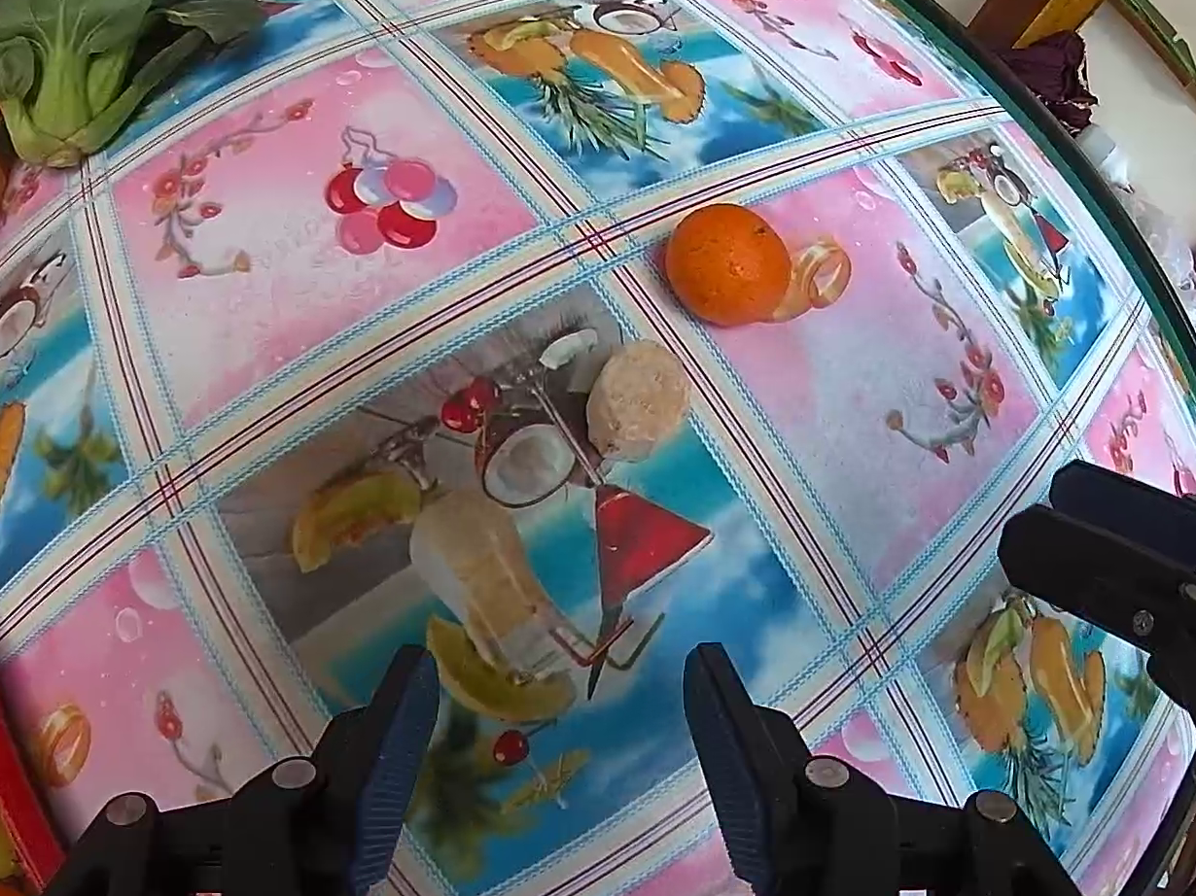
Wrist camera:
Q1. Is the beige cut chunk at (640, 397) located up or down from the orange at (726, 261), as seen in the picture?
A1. down

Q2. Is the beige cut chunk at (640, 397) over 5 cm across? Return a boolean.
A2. False

